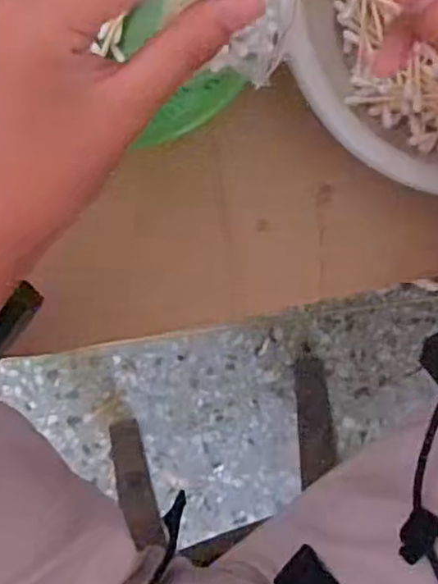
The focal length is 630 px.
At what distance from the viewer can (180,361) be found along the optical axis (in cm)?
80.7

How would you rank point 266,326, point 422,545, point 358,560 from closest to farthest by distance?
point 422,545 < point 358,560 < point 266,326

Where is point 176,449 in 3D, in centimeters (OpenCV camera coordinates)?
(-5.1, 19.6, 81.3)

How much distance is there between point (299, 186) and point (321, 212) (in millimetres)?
19

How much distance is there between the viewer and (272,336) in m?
0.809

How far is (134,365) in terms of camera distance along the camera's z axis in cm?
80.9

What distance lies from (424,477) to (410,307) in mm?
448

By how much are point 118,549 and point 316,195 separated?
9.93 inches

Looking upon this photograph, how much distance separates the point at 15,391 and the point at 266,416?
31.4 cm

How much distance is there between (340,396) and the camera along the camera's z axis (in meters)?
0.825

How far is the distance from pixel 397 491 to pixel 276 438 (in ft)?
1.317

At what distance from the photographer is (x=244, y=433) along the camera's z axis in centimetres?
82.3

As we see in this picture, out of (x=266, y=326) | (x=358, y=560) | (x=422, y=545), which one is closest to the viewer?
(x=422, y=545)

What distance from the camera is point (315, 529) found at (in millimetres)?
442

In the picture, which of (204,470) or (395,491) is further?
(204,470)

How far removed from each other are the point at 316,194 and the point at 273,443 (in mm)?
531

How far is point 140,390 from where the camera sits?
2.660 ft

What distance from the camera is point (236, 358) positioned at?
31.87 inches

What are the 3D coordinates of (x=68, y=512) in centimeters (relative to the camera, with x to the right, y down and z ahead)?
(-9.2, 13.5, 40.6)

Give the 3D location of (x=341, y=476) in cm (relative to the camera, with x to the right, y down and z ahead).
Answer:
(9.0, 13.2, 46.5)

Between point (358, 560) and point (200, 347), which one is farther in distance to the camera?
point (200, 347)

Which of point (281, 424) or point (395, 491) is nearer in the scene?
point (395, 491)

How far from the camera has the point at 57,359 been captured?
804 millimetres
